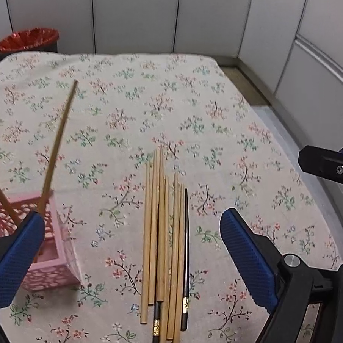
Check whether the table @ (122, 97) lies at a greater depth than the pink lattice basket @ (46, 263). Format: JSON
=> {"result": true}
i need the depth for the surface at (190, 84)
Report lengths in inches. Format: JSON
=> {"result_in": 19.9}
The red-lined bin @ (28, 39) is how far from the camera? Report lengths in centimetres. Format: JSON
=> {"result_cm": 71.6}
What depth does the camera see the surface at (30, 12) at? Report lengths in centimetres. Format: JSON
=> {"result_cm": 69.9}
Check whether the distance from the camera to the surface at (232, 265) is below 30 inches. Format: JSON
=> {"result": true}
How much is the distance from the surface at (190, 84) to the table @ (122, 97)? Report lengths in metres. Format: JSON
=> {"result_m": 0.162}
